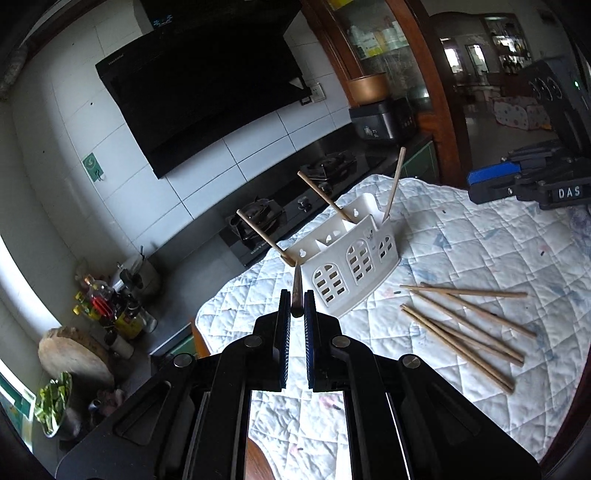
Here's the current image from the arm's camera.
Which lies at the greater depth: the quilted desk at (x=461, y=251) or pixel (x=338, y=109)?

pixel (x=338, y=109)

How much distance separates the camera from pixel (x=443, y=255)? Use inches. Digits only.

14.9

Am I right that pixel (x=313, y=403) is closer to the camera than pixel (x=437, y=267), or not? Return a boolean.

True

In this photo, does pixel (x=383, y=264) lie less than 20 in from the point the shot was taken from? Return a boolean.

True

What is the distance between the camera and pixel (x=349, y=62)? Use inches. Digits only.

42.0

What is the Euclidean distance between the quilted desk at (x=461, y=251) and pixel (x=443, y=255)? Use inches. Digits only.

1.6

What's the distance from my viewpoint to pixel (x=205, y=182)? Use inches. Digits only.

40.1

